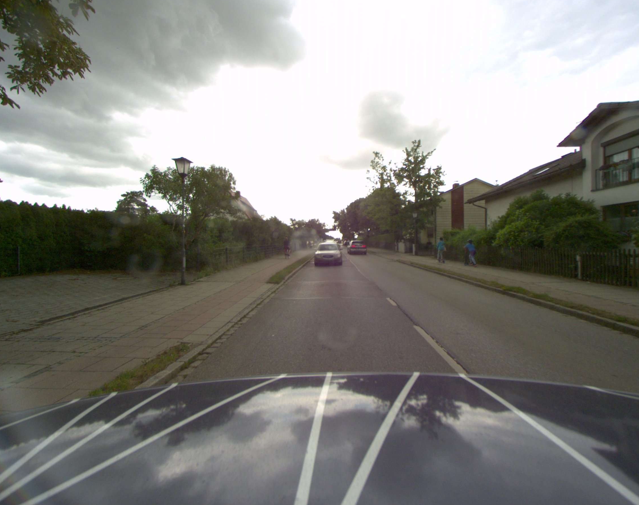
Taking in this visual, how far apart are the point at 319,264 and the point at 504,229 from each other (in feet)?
32.7

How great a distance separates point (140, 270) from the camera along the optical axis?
471 inches

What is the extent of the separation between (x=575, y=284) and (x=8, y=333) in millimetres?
13865

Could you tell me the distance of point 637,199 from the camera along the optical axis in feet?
31.0

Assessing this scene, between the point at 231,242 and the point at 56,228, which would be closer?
the point at 56,228

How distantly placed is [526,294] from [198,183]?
37.9ft

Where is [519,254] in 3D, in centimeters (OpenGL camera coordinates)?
(844, -7, -1053)

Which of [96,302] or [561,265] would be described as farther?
[561,265]

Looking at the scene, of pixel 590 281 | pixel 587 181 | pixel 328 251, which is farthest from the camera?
pixel 328 251

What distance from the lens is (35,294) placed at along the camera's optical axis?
741cm

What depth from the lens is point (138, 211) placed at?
44101mm

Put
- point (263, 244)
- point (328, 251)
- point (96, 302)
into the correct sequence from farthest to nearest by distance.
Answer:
point (263, 244)
point (328, 251)
point (96, 302)

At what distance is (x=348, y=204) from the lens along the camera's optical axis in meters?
72.2

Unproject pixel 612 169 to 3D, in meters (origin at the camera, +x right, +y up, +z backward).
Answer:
(12.38, 3.51, -10.26)

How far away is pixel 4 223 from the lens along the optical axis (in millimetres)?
9541

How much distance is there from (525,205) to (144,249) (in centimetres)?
1757

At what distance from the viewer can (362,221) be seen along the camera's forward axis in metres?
55.5

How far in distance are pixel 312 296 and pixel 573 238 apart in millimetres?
8938

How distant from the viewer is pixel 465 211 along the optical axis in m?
30.1

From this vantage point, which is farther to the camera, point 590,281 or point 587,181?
point 587,181

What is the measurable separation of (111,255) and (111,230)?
1.16 metres

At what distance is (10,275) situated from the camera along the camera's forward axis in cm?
966

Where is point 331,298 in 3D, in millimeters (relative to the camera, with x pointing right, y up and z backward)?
(377, -1313, -7536)
